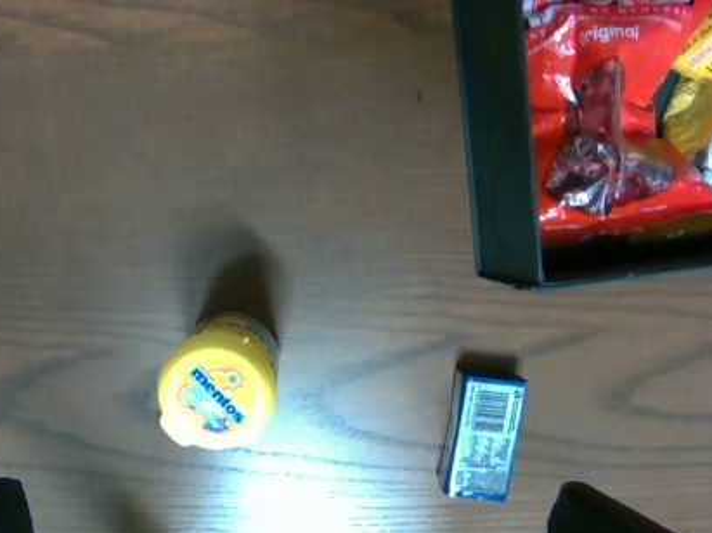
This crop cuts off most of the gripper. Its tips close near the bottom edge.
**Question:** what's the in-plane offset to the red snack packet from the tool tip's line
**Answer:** 17.2 centimetres right, 0.6 centimetres up

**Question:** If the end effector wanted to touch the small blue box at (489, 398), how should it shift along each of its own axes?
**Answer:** 12.2 centimetres right, 12.0 centimetres down, 20.4 centimetres forward

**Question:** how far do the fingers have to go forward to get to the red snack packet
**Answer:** 21.2 centimetres

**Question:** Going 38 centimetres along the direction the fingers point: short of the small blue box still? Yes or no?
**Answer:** No

